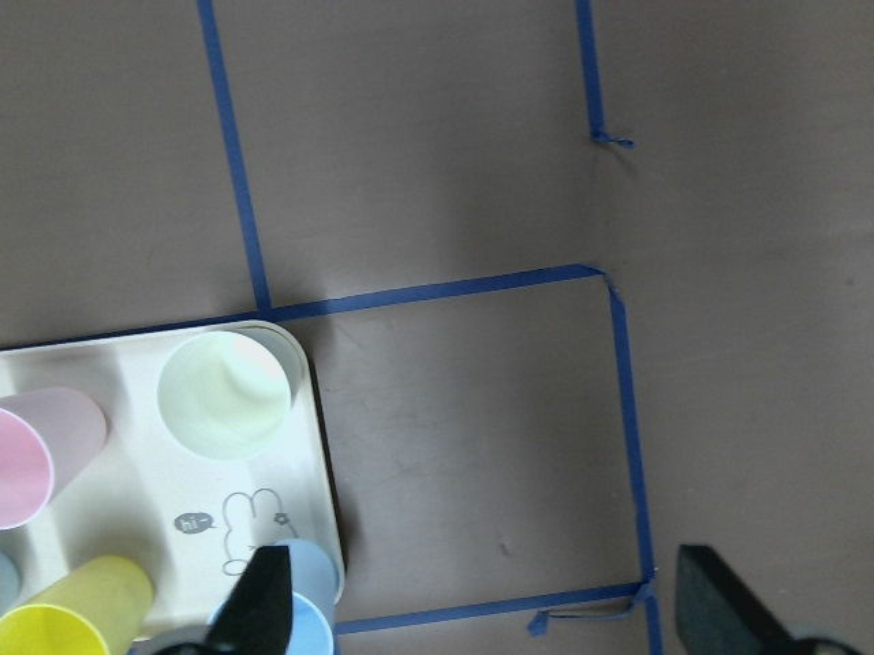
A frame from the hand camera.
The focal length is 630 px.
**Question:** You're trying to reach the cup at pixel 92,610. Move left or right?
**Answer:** Left

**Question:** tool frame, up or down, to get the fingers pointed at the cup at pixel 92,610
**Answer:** Down

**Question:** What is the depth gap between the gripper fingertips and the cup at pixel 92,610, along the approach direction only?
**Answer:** 21.0 centimetres

